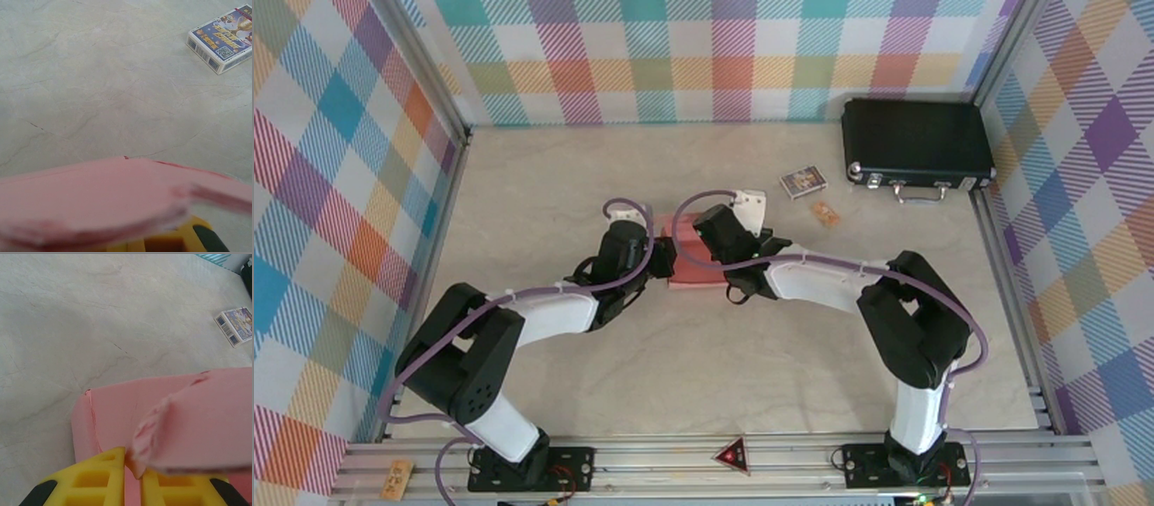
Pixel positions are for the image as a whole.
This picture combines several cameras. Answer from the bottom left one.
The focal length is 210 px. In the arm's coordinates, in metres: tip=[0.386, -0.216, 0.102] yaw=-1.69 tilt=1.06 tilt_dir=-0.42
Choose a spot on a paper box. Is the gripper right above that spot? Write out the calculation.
Paper box: at (217, 416)
Spot straight below the gripper: (132, 458)
Error right in the picture: about 0.005 m
Error up in the picture: about 0.006 m
Picture right, in the arm's axes = (cos(yaw), sin(yaw)) = (cos(-1.69), sin(-1.69)) = (-0.119, -0.993)
Picture up, in the arm's axes = (-sin(yaw), cos(yaw)) = (0.993, -0.119)
Move = error right * picture right + error up * picture up = 0.005 * (-0.119, -0.993) + 0.006 * (0.993, -0.119) = (0.005, -0.006) m
Target = tip + move = (0.386, -0.216) + (0.005, -0.006) = (0.391, -0.222) m
Distance to move = sqrt(0.005^2 + (-0.006)^2) = 0.008 m
Lined up (within 0.02 m)? 0.008 < 0.02, so yes
